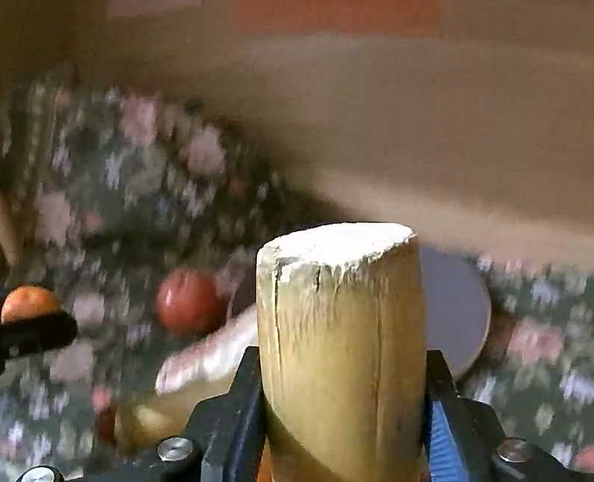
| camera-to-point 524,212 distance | 39 cm |
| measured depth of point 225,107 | 48 cm |
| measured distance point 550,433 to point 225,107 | 42 cm |
